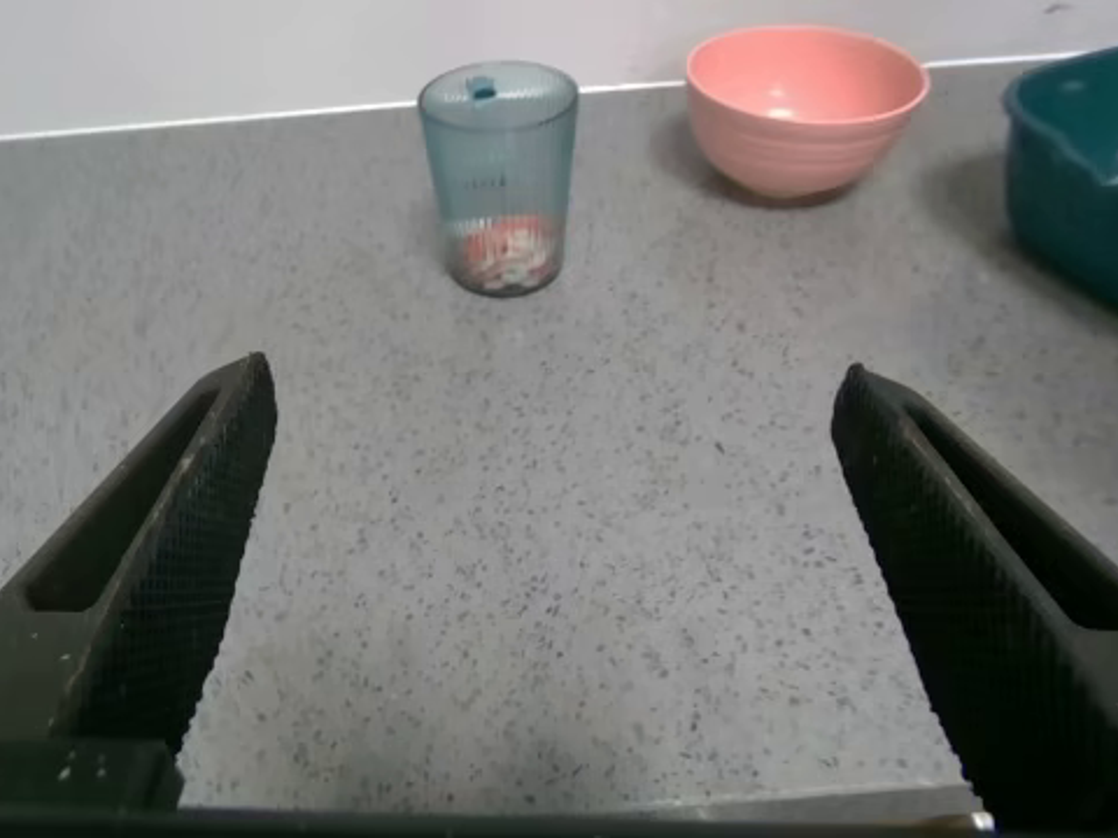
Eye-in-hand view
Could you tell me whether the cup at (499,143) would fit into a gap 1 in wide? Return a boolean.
False
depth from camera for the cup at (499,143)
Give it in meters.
Looks like 0.373 m.
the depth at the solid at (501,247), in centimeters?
Roughly 42.3 cm from the viewpoint.
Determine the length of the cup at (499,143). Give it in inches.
5.2 in.
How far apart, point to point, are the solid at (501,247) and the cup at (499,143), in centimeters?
About 6.5 cm.
